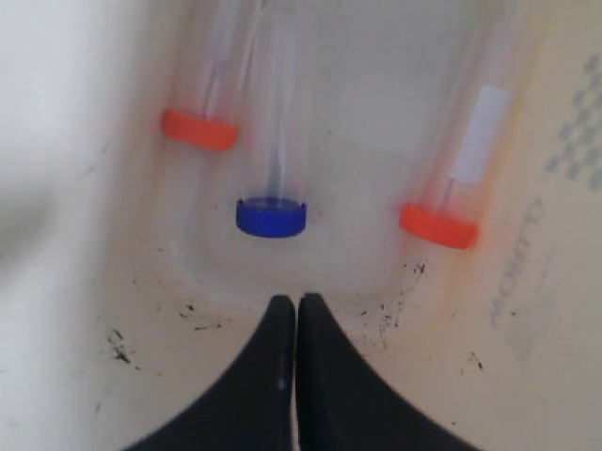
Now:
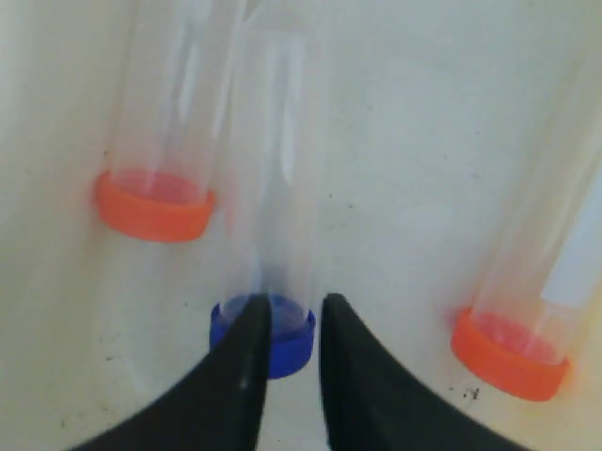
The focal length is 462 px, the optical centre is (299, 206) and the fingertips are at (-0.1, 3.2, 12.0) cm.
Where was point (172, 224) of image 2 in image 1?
[214, 134]
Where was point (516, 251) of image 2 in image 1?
[439, 154]
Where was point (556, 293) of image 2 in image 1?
[463, 175]
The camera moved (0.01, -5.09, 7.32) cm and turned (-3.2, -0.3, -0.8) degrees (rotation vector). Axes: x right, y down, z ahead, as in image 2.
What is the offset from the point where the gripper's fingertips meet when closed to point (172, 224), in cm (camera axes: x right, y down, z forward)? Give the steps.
Match in image 1: (214, 134)
Lens distortion: small
With the camera's turn undone = (214, 134) rotated by (3.2, 0.3, 0.8) degrees = (217, 106)
Shift in y = 106 - 224 = -118 px
Pixels from centre = 106 - 206 = -100 px
Depth = (focal length * move down - pixels from centre * move ahead) / shift = (462 * (-5.09) - (-100) * 7.32) / (-118) = (-2351.58 - (-732)) / (-118) = -1619.58 / (-118) = 13.7 cm
Right of the camera = (x - centre x) * depth / focal length = (172 - 299) * 13.7 / 462 = -3.8 cm
Down from the camera = (y - centre y) * depth / focal length = (224 - 206) * 13.7 / 462 = 0.5 cm
From the fingertips = (right, down, depth) - fingertips = (-3.8, 0.5, 13.7) - (-0.1, 3.2, 12.0) = (-3.7, -2.7, 1.7) cm
Would the fingertips close on that exact spot? no
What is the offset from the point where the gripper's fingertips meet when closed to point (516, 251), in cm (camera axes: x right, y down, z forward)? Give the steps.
Match in image 1: (439, 154)
Lens distortion: small
With the camera's turn undone = (439, 154) rotated by (3.2, 0.3, 0.8) degrees = (444, 130)
Shift in y = 130 - 251 = -121 px
Pixels from centre = 130 - 206 = -76 px
Depth = (focal length * move down - pixels from centre * move ahead) / shift = (462 * (-5.09) - (-76) * 7.32) / (-121) = (-2351.58 - (-556.32)) / (-121) = -1795.26 / (-121) = 14.8 cm
Right of the camera = (x - centre x) * depth / focal length = (516 - 299) * 14.8 / 462 = 7.0 cm
Down from the camera = (y - centre y) * depth / focal length = (251 - 206) * 14.8 / 462 = 1.4 cm
From the fingertips = (right, down, depth) - fingertips = (7.0, 1.4, 14.8) - (-0.1, 3.2, 12.0) = (7.1, -1.8, 2.8) cm
Would the fingertips close on that exact spot? no
